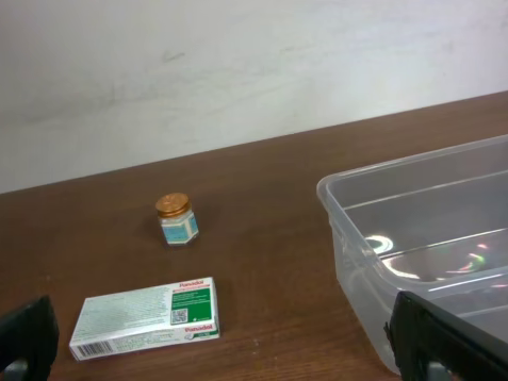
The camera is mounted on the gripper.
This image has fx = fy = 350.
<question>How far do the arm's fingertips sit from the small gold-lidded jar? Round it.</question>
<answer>0.30 m, roughly.</answer>
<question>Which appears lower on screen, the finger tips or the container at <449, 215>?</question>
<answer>The finger tips are lower in the image.</answer>
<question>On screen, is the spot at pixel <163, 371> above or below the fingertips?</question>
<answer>In the photo, the spot at pixel <163, 371> is below the fingertips.</answer>
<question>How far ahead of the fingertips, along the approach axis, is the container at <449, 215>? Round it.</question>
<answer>0.21 m along the approach axis.</answer>
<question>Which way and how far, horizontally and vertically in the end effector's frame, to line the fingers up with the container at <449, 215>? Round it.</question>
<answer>Move 0.21 m to the right and 0.09 m down.</answer>
